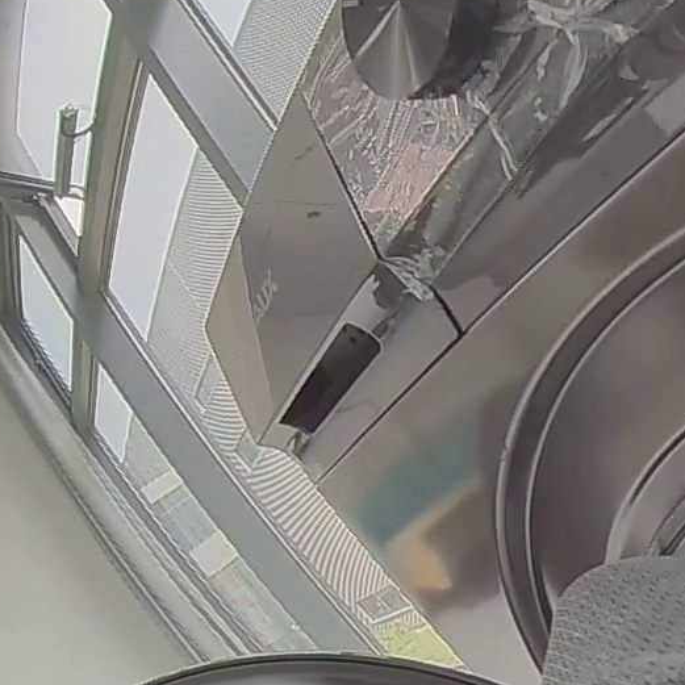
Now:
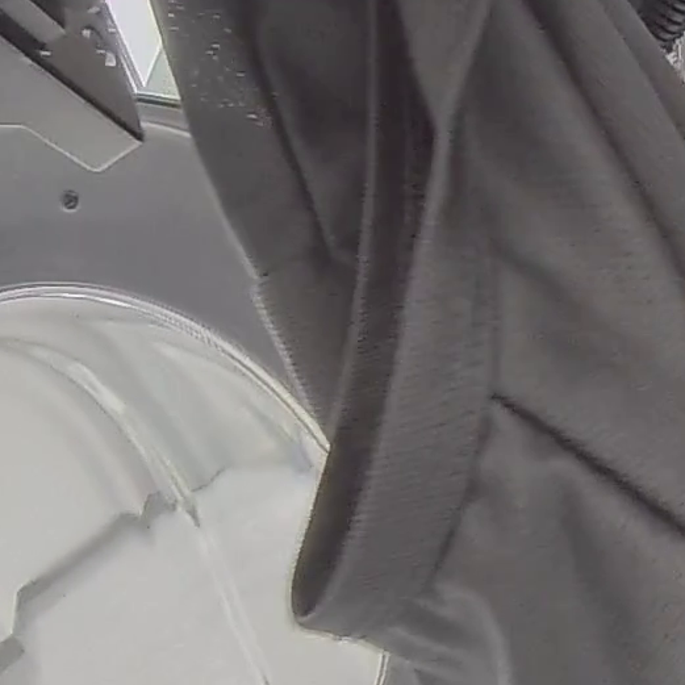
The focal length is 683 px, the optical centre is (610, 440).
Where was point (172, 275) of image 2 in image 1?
out of view
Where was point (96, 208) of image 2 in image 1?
out of view
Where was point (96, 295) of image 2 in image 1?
out of view
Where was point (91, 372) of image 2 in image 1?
out of view
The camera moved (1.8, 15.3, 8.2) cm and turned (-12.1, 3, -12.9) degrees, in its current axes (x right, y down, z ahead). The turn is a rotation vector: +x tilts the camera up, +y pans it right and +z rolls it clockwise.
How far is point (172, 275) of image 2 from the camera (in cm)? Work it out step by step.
Match in image 1: out of view, so can't triangulate
Depth by eye ≈ 24.9 cm
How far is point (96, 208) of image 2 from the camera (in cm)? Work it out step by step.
Match in image 1: out of view, so can't triangulate
Depth by eye ≈ 23.3 cm
